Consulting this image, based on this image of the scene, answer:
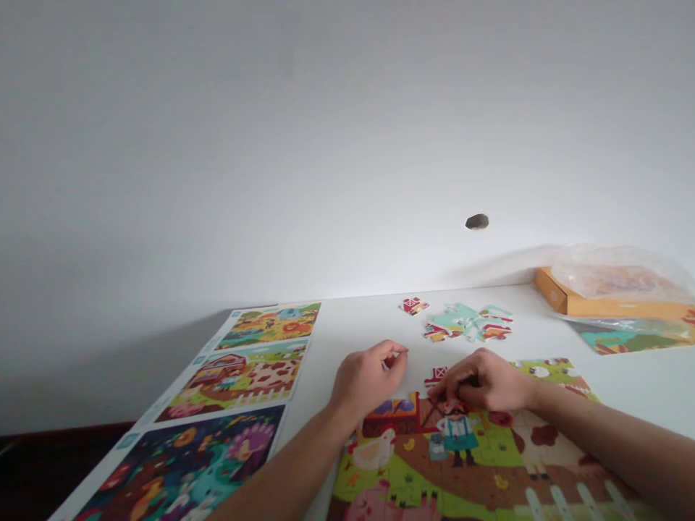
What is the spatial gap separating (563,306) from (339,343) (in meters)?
0.408

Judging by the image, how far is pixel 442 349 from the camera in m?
0.343

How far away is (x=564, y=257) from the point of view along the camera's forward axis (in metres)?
0.302

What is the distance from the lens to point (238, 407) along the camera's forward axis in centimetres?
36.0

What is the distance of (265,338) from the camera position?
0.475 metres

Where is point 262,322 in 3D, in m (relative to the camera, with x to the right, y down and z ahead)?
(-0.151, 0.157, 0.525)

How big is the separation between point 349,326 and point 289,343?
0.098 metres

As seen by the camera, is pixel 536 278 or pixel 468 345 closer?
pixel 468 345

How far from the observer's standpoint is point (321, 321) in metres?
0.482

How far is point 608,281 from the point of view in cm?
23.6

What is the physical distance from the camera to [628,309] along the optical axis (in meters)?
0.262

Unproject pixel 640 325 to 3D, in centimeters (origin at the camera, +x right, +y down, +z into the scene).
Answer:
(48.2, 15.1, 24.3)

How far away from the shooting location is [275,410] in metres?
0.337

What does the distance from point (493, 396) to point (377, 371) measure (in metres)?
0.139

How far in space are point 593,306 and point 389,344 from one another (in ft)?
1.214

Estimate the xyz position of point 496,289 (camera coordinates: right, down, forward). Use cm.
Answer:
(32.9, 9.2, 44.1)

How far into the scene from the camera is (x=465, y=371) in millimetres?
246

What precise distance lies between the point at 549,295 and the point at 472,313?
167mm

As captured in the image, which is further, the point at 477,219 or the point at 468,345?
the point at 477,219

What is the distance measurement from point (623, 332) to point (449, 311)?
0.296 m
